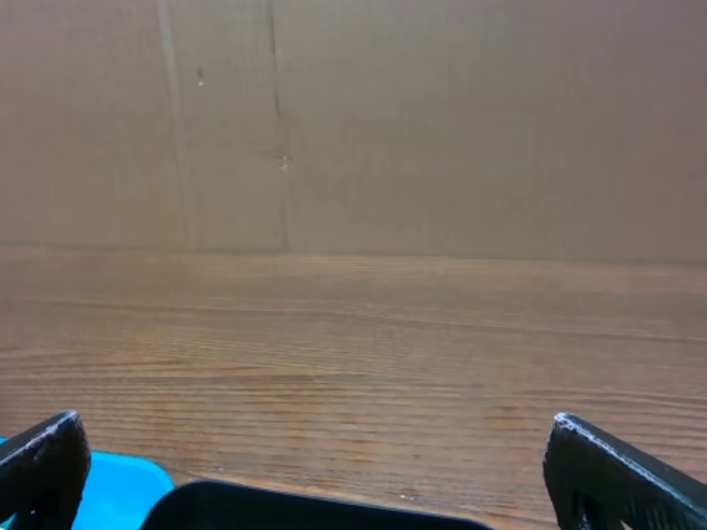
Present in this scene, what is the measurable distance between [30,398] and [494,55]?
0.576 meters

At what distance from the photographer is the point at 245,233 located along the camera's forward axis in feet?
2.168

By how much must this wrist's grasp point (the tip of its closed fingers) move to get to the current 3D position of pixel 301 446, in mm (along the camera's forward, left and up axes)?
(247, 30, -97)

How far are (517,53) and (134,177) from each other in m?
0.513

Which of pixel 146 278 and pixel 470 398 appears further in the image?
pixel 146 278

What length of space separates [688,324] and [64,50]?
786 mm

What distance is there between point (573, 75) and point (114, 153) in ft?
1.920

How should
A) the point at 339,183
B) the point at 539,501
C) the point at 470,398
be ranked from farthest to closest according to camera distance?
1. the point at 339,183
2. the point at 470,398
3. the point at 539,501

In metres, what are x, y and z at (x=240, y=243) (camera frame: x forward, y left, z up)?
(0.668, 0.160, 0.030)

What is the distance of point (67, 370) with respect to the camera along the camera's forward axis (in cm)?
42.2

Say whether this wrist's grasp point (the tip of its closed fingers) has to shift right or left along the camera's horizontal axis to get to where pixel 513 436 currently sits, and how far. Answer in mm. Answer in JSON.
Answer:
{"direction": "right", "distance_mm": 121}

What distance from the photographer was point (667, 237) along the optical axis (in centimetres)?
59.4

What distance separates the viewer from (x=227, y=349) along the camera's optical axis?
453 millimetres

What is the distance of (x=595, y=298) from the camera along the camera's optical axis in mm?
533

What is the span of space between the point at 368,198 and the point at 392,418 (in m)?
0.324

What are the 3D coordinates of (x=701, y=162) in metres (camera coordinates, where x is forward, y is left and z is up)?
(0.558, -0.385, 0.114)

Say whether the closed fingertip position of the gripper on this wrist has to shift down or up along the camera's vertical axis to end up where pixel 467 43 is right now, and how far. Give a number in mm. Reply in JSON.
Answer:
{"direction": "up", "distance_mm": 280}

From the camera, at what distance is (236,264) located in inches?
24.93

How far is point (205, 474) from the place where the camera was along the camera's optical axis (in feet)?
1.042

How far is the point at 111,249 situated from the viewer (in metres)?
0.688

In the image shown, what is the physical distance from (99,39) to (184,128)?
15.3 cm

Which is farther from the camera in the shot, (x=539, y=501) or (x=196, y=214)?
(x=196, y=214)

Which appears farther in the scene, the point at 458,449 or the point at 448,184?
the point at 448,184

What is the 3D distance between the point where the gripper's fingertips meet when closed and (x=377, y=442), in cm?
26.8

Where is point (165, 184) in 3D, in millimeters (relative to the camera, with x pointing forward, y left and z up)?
(648, 263, 112)

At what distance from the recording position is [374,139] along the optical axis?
59.0cm

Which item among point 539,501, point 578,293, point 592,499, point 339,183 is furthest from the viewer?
point 339,183
